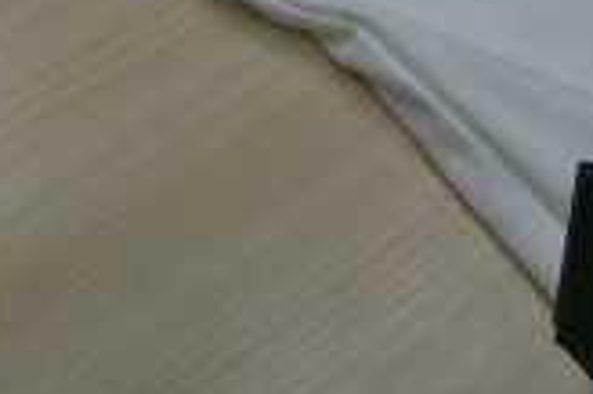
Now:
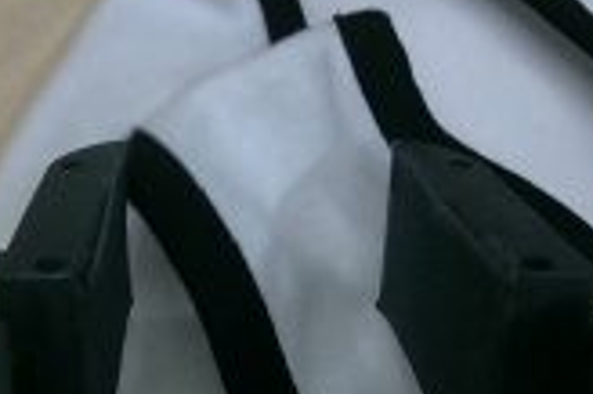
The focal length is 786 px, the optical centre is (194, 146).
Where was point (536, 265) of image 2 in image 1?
on the gripper
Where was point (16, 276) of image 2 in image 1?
on the gripper
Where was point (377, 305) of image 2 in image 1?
on the gripper
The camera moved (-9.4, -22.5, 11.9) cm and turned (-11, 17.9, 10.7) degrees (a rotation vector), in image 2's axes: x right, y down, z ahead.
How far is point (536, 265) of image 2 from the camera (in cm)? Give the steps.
In image 1: it moves with the camera, so can't triangulate
Estimated depth ≈ 7.1 cm
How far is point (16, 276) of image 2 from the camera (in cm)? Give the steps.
In image 1: it moves with the camera, so can't triangulate
Estimated depth ≈ 7.0 cm
